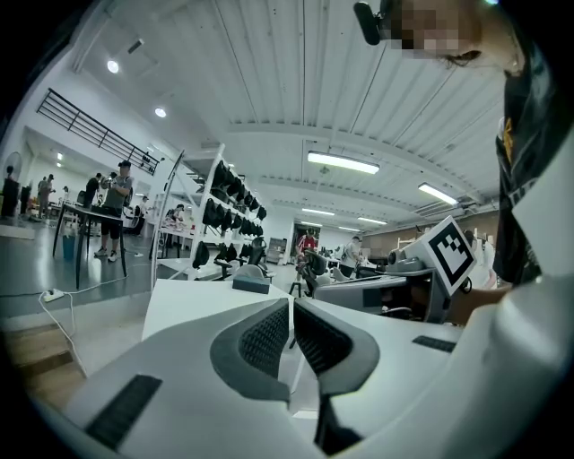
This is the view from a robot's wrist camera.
point <243, 143> distance to camera: 2.34m
point <336, 189> distance to camera: 3.66m
point <169, 183> distance to camera: 1.17m
